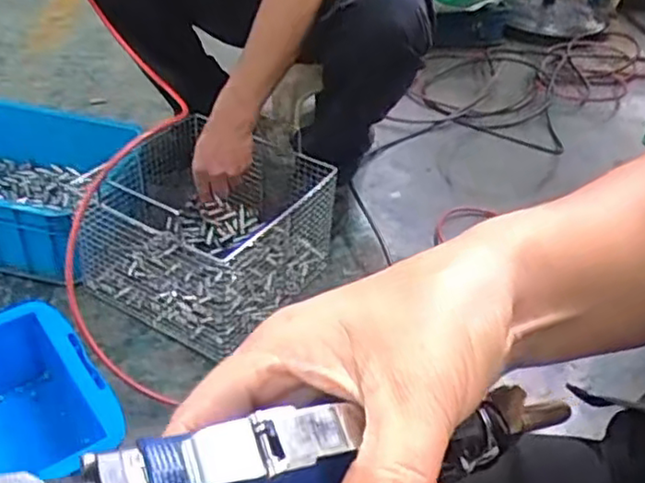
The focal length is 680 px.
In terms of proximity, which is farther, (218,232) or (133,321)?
(218,232)

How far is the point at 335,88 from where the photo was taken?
1032 mm

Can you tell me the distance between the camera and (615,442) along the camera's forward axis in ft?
1.325

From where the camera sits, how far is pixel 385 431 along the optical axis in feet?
0.593

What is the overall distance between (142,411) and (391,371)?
0.854 m

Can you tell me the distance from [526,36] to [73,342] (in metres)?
1.837

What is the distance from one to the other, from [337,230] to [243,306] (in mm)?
280

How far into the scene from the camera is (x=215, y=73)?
151.0 cm

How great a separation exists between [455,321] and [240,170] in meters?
0.923

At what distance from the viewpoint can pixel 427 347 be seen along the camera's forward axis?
194 mm

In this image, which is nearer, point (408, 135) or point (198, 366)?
point (198, 366)

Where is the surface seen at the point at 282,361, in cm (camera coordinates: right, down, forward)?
(-1.2, 3.6, 20.3)

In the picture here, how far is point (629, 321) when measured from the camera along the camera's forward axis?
0.900 ft

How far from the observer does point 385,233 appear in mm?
1344

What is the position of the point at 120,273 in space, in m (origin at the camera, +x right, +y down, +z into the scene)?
(-0.344, 0.054, 1.151)

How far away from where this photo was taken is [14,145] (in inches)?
54.62

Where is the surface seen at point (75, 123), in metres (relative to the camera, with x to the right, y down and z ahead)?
(-0.490, -0.233, 1.341)

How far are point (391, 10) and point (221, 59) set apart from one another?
597mm

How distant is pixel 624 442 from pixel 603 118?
5.040 feet

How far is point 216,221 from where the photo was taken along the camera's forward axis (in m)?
1.285

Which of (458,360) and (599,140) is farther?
(599,140)

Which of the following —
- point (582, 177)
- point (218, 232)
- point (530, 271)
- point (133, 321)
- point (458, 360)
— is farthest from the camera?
point (582, 177)

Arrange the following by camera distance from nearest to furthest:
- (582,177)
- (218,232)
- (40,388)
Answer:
(40,388)
(218,232)
(582,177)
